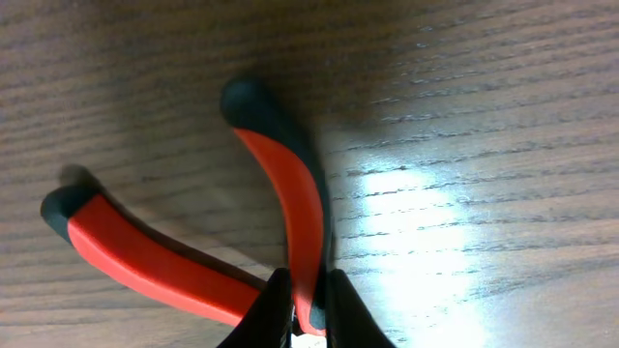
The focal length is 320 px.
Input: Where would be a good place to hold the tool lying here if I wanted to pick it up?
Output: By its curved handles
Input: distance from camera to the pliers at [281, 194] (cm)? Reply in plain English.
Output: The camera is 8.5 centimetres from the pliers at [281, 194].
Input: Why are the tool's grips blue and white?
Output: They're actually red and black
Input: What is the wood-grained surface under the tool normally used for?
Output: It is normally used as a flat place to put things or work on.
